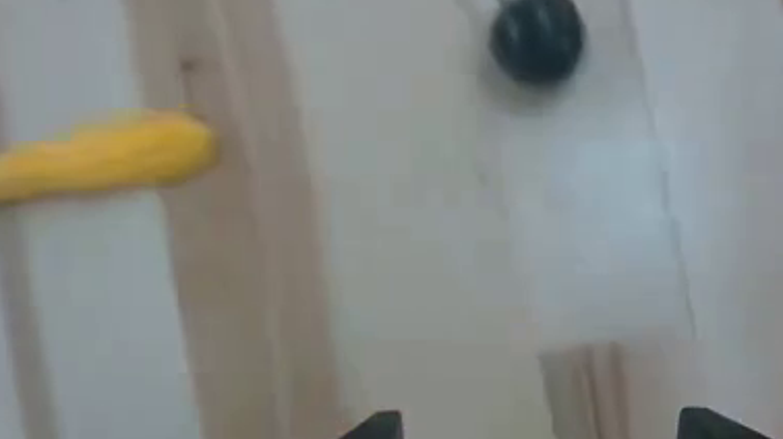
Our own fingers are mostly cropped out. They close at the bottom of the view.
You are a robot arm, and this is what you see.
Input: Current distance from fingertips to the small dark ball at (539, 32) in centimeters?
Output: 10.5
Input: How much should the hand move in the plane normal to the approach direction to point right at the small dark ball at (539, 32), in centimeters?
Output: 0.4 to the right, 6.4 up
